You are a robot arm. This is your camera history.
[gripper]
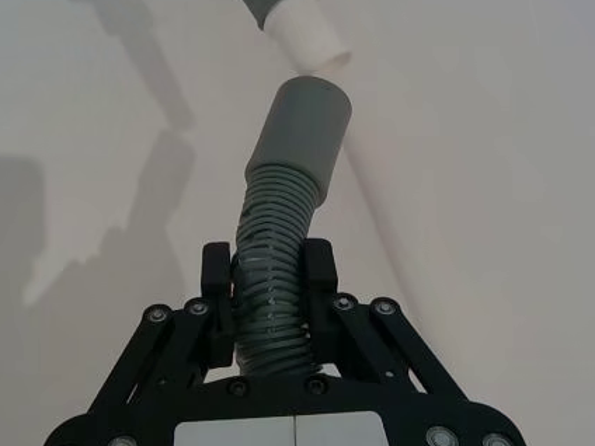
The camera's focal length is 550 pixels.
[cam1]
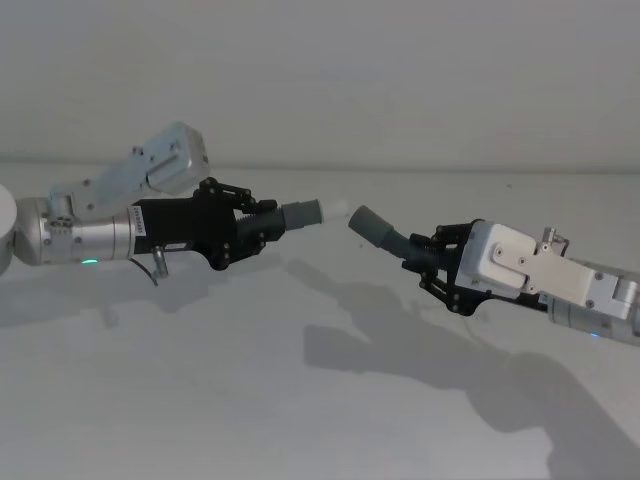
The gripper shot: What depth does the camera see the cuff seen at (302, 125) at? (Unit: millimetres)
178
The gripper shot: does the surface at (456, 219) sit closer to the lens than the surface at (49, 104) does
nope
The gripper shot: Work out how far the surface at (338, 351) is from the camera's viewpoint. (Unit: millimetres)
151
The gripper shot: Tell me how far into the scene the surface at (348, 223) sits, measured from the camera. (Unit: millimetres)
399
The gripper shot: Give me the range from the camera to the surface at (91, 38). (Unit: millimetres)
301
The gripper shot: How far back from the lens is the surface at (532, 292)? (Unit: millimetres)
443
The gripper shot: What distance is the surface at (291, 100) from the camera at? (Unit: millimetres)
183
